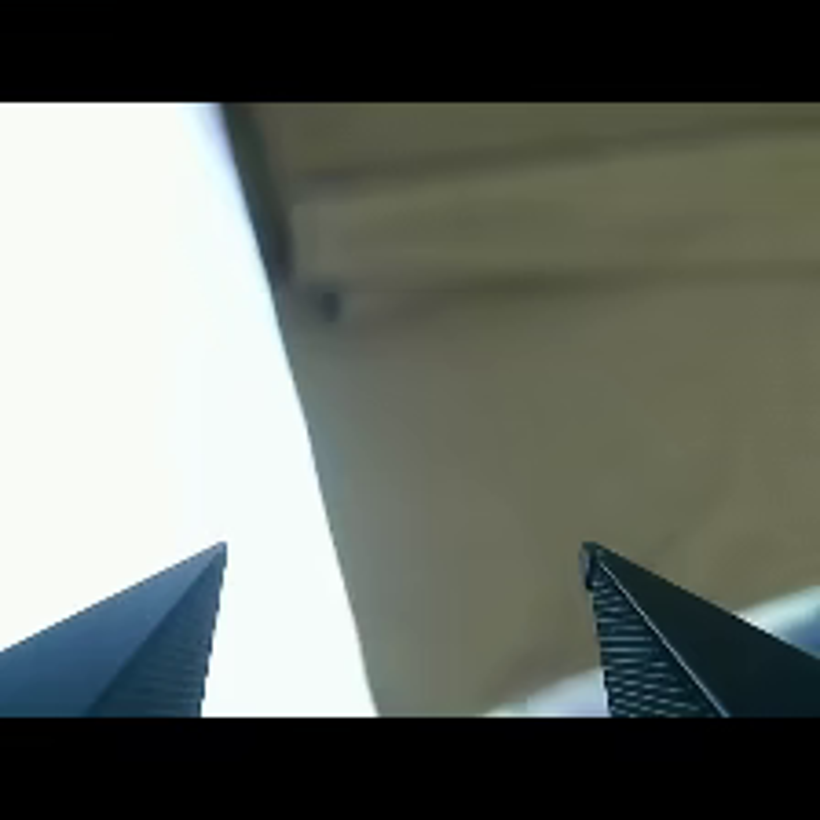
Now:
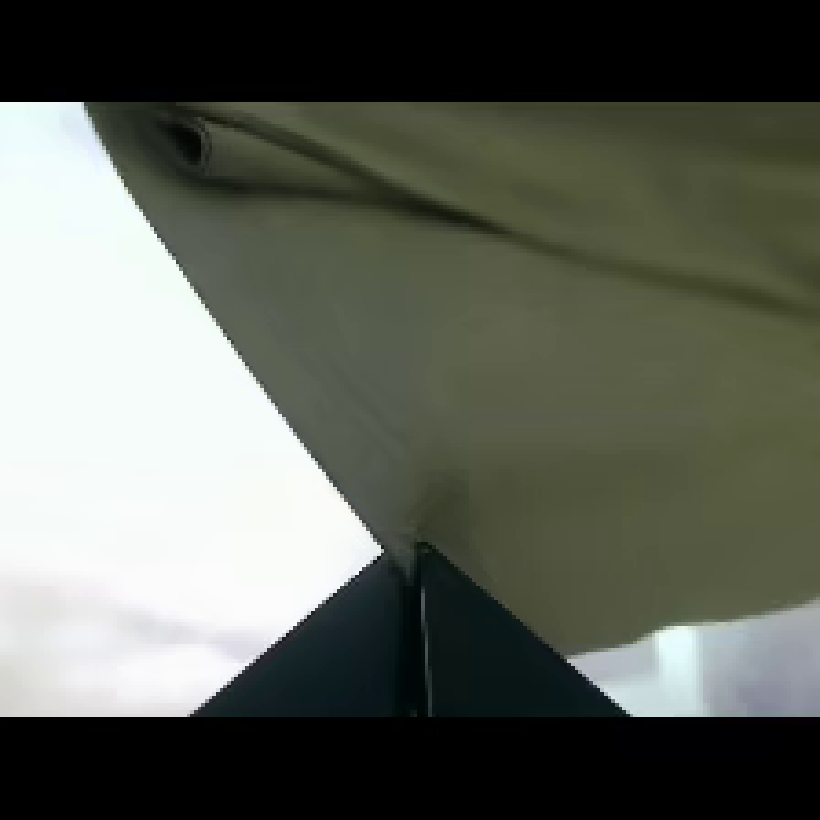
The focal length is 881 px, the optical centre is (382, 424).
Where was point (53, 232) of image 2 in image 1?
[181, 287]
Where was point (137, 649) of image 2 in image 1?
[285, 649]
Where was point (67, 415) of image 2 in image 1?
[208, 451]
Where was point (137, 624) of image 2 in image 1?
[283, 627]
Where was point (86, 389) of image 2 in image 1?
[222, 426]
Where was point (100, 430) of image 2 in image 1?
[238, 461]
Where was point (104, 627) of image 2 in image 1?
[255, 632]
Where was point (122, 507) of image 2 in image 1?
[262, 526]
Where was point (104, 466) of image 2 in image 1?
[243, 493]
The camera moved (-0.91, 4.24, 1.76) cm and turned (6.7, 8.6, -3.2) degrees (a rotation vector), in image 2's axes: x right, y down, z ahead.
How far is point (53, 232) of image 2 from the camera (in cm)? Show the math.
Same point in image 1: (181, 287)
Lens distortion: small
Corrected for the turn = (181, 287) rotated by (-6.7, -8.6, 3.2) degrees = (45, 372)
Shift in y = 372 - 232 = 140 px
Pixels from centre = 372 - 424 = -52 px
Depth = (focal length * move down - pixels from centre * move ahead) / shift = (881 * 4.24 - (-52) * 1.76) / 140 = (3735.44 - (-91.52)) / 140 = 3826.96 / 140 = 27.3 cm
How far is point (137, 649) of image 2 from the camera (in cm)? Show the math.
Same point in image 1: (285, 649)
Lens distortion: small
Corrected for the turn = (285, 649) rotated by (-6.7, -8.6, 3.2) degrees = (125, 761)
Shift in y = 761 - 649 = 112 px
Pixels from centre = 761 - 424 = 337 px
Depth = (focal length * move down - pixels from centre * move ahead) / shift = (881 * 4.24 - 337 * 1.76) / 112 = (3735.44 - 593.12) / 112 = 3142.32 / 112 = 28.1 cm
